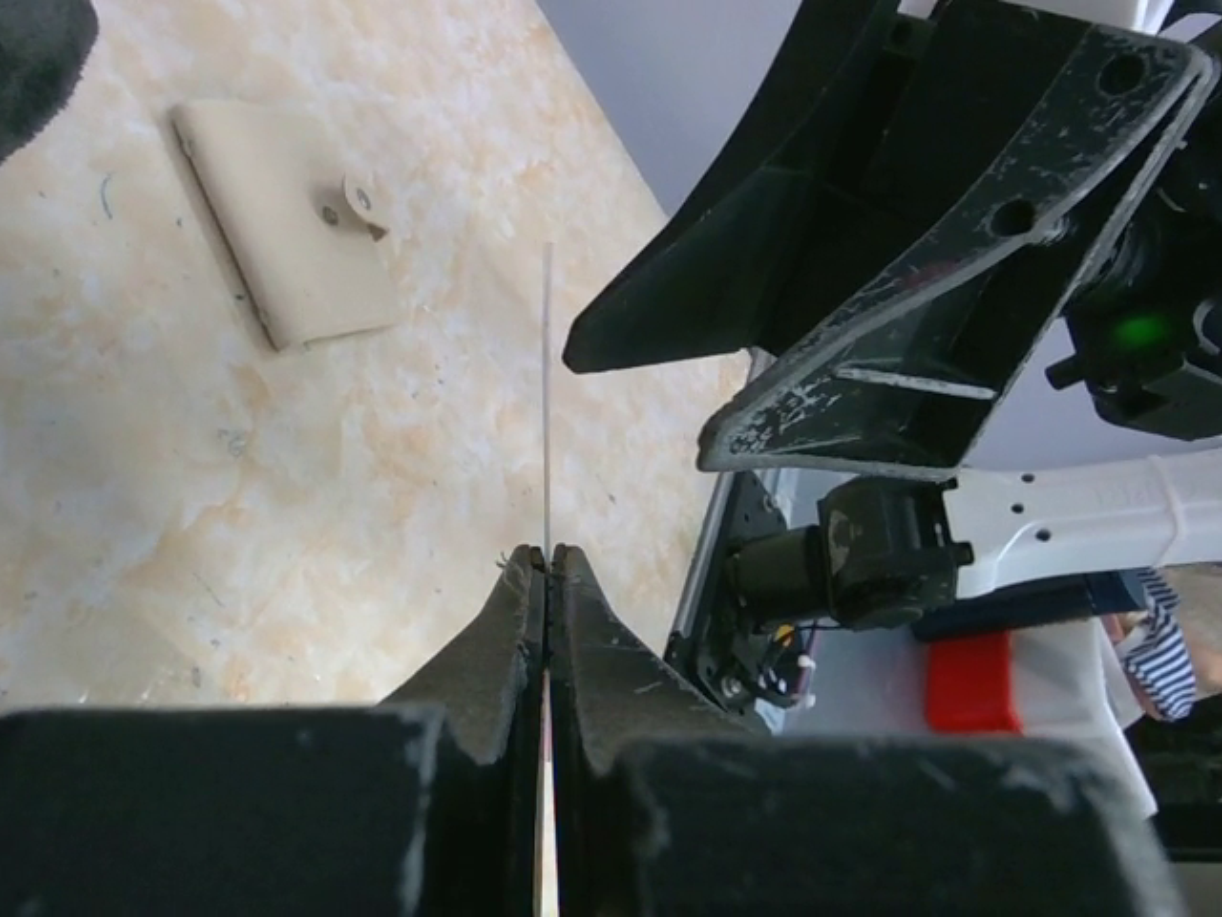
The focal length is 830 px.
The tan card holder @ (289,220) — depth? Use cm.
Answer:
34cm
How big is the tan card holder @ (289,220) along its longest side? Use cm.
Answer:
11cm
